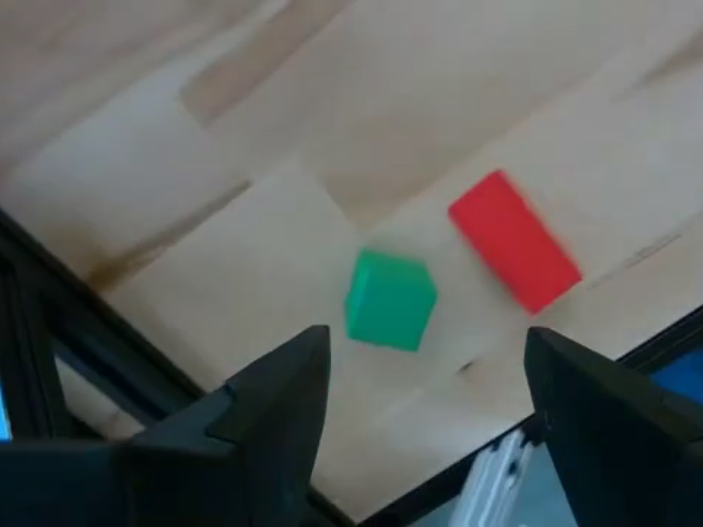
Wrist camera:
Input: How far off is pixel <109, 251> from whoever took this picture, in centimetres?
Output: 20.8
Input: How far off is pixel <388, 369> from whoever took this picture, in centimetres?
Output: 23.7
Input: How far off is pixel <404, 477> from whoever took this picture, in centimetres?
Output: 26.4
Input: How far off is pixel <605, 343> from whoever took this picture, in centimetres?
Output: 23.8
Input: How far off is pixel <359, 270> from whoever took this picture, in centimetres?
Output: 20.7
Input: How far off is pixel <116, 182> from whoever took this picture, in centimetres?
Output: 19.8
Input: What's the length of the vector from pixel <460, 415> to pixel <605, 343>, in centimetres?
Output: 8.6
